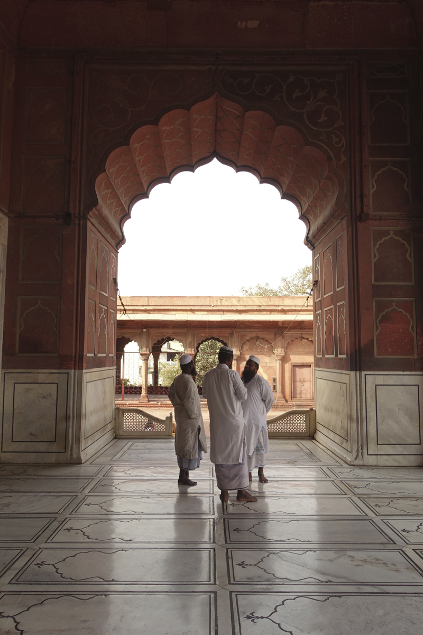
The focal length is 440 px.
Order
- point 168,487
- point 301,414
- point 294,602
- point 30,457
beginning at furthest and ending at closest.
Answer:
point 301,414, point 30,457, point 168,487, point 294,602

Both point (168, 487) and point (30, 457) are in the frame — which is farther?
point (30, 457)

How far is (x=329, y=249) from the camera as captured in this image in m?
6.70

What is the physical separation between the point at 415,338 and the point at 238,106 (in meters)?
3.87

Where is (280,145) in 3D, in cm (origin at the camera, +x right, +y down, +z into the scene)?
(103, -256, 661)

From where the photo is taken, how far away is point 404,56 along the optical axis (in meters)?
5.88

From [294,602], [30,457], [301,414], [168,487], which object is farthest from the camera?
[301,414]

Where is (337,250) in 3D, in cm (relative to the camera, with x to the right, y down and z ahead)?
(178, -95, 630)

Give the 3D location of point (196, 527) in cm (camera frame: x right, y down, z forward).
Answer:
(-11, 159, 337)

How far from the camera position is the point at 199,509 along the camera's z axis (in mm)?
3779

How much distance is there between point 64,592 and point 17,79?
238 inches

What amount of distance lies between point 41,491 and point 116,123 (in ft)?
15.1

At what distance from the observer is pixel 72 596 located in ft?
7.75

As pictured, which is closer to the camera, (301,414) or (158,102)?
(158,102)

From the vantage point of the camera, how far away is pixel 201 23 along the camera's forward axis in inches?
229

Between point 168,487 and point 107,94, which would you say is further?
point 107,94

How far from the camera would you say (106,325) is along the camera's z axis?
23.3 feet

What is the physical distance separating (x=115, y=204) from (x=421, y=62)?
469 cm

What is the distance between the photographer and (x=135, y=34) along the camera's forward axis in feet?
19.3

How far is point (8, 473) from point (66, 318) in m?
1.89

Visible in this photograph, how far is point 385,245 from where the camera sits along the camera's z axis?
5.66 meters

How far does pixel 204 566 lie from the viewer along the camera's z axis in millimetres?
2709

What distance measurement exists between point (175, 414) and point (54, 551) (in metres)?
1.81
